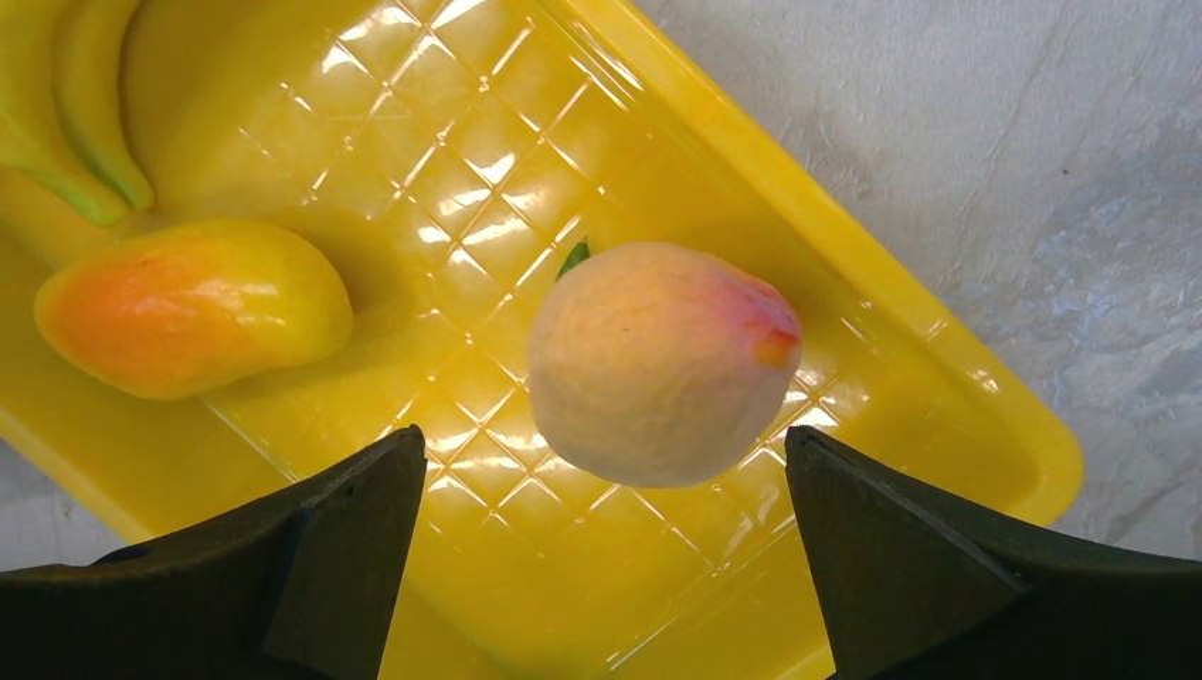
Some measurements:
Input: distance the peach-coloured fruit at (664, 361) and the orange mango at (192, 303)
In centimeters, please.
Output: Around 15.9 centimeters.
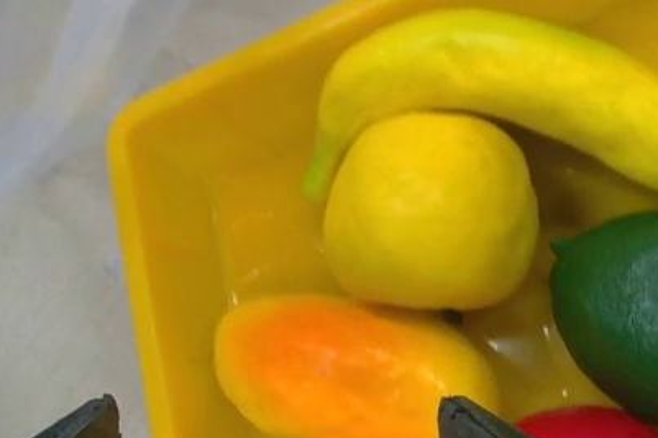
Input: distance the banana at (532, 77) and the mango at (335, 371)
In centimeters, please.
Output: Around 12.0 centimeters.
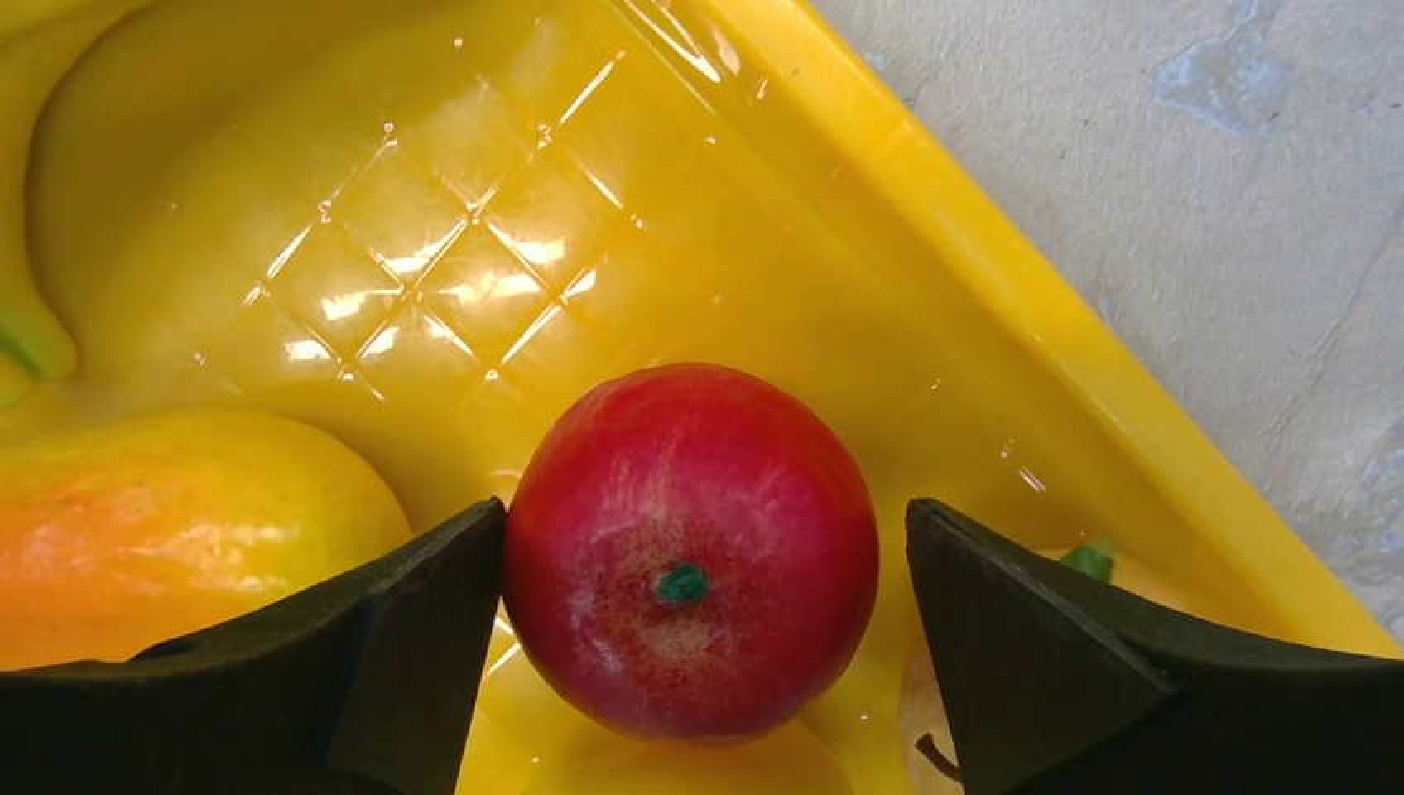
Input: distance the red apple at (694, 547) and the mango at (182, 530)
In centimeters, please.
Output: Around 10.5 centimeters.
